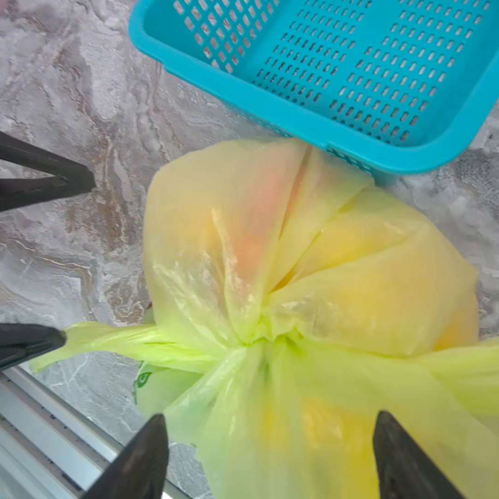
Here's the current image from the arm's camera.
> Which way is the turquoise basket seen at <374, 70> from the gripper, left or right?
right
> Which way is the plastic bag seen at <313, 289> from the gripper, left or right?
right
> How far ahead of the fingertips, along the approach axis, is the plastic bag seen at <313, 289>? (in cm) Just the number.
5.9
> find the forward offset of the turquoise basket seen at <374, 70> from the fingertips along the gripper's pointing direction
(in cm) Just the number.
27.3
